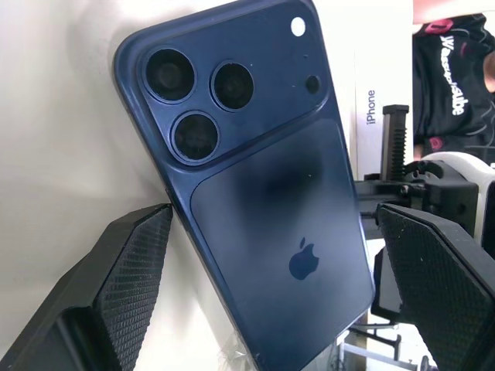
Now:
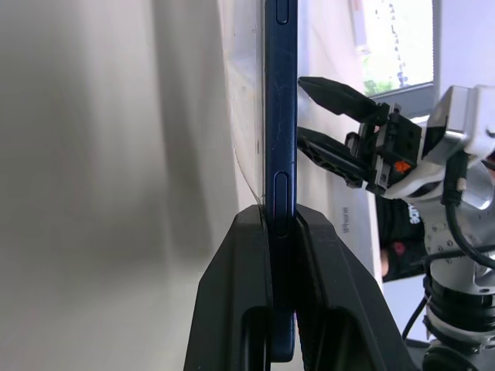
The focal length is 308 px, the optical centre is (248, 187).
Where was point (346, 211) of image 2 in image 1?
[373, 95]
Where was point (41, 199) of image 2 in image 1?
out of view
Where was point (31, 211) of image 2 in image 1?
out of view
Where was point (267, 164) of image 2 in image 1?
moved
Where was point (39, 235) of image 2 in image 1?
out of view
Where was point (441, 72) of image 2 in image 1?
out of view
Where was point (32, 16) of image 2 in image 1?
out of view
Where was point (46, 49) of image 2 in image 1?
out of view
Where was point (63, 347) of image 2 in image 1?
out of view
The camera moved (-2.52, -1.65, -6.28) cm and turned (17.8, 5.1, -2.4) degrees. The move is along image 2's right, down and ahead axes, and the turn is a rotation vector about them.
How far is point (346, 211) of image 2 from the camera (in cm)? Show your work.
Match in image 1: (373, 95)
Lens distortion: small
Corrected for the turn = (373, 95) rotated by (-17.8, -5.1, 2.4) degrees = (339, 199)
Parallax in y = 199 - 211 = -12 px
Pixels from centre = 199 - 187 = 12 px
Depth = (focal length * move down - pixels from centre * move ahead) / parallax = (308 * (-1.65) - 12 * (-6.28)) / (-12) = (-508.2 - (-75.36)) / (-12) = -432.84 / (-12) = 36.1 cm
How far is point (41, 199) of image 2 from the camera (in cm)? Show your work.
Match in image 1: out of view, so can't triangulate
Depth by eye ≈ 8.7 cm
